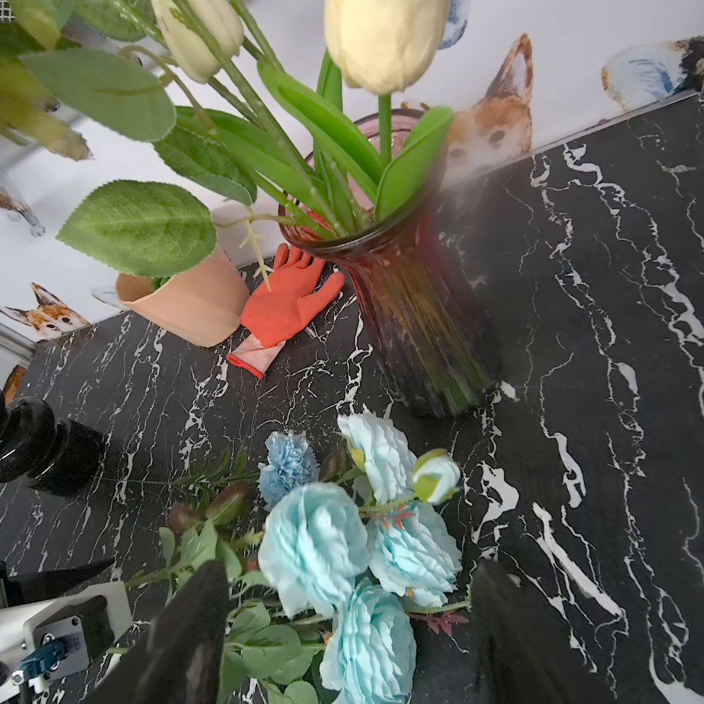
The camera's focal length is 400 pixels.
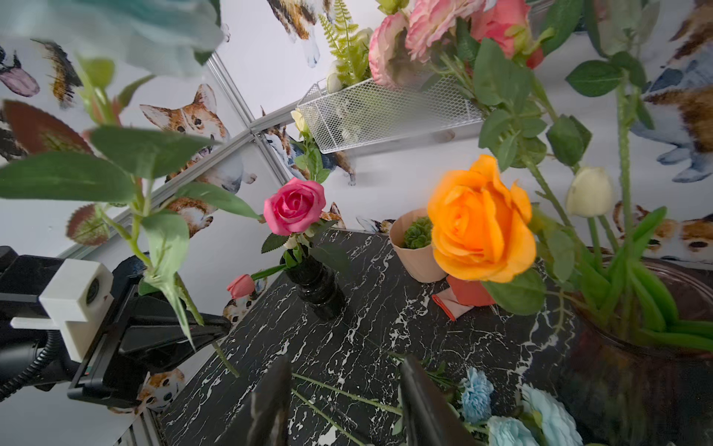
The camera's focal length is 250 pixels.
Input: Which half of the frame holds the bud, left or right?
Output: Right
